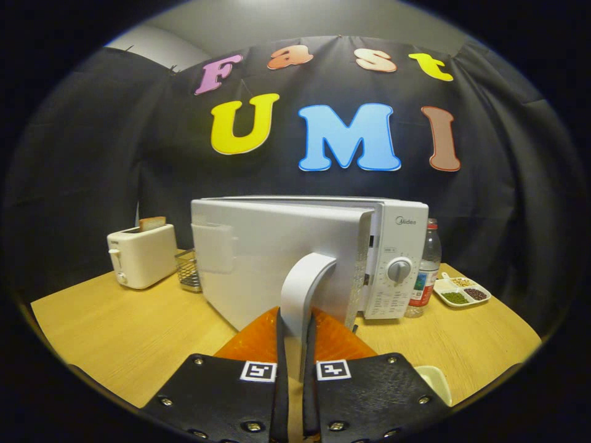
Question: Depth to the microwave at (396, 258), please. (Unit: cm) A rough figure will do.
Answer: I'd estimate 27 cm.

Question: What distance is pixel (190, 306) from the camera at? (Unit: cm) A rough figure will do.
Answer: Close to 36 cm.

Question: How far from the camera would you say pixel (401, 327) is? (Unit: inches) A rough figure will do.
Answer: That's 11 in.

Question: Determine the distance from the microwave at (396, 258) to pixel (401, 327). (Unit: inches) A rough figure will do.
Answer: Roughly 6 in.

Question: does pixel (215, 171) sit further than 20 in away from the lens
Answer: yes

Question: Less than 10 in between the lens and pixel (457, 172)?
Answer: no

